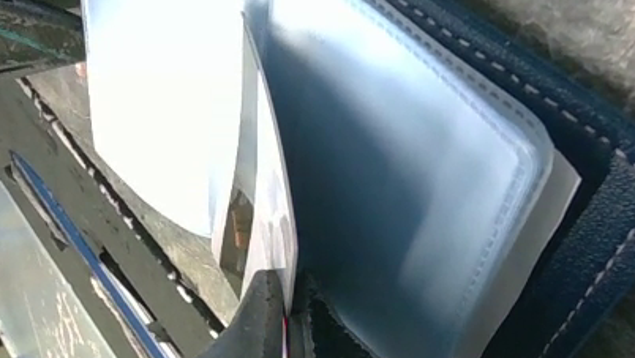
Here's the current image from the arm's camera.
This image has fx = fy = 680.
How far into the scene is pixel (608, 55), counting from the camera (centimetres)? 8.6
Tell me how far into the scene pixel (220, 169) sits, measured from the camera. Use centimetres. 15.7
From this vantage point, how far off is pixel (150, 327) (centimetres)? 28.4
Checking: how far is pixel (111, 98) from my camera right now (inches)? 7.0
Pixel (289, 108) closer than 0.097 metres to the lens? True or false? false
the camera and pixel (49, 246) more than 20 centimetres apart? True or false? true
